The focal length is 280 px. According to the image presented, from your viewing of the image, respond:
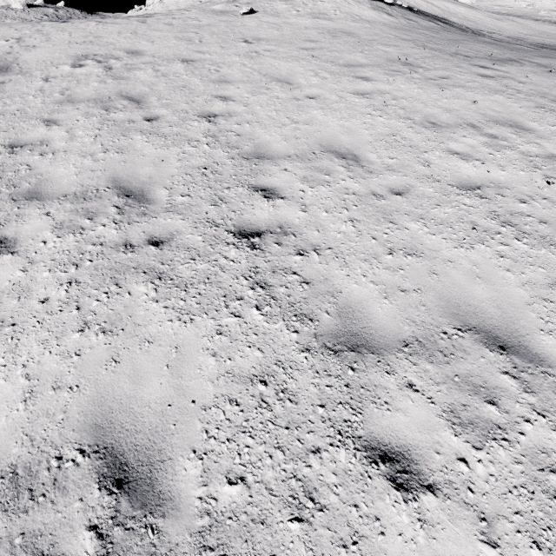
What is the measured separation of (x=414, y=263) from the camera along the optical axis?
12.9 feet

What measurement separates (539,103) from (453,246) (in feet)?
20.3

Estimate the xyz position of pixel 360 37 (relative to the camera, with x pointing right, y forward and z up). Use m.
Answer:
(3.20, 10.71, 9.25)

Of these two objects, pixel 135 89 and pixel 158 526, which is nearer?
pixel 158 526

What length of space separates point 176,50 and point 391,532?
1343 centimetres

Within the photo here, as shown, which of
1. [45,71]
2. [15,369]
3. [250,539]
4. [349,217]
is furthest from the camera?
[45,71]

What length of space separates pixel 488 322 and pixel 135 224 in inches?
201

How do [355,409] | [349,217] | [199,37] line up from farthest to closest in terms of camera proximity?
[199,37] → [349,217] → [355,409]

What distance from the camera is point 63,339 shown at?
3189 millimetres

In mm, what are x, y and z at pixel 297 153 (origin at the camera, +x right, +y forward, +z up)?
(399, 5672, 2543)

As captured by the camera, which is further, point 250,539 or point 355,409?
point 355,409

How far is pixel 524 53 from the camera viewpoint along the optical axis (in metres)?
10.7

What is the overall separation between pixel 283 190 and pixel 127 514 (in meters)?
4.57

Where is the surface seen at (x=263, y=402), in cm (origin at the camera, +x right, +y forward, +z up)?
(-14, 279, -125)

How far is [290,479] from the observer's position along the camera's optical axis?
2.42 m

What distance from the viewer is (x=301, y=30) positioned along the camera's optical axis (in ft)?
37.5

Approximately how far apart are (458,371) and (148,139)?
6.88m

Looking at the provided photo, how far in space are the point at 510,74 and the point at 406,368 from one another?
1068 cm

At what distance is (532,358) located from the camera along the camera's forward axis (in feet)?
10.2

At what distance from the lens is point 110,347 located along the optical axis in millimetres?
3125

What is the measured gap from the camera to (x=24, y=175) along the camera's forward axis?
5.27 meters

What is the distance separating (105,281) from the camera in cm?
369

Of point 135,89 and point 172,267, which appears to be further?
point 135,89
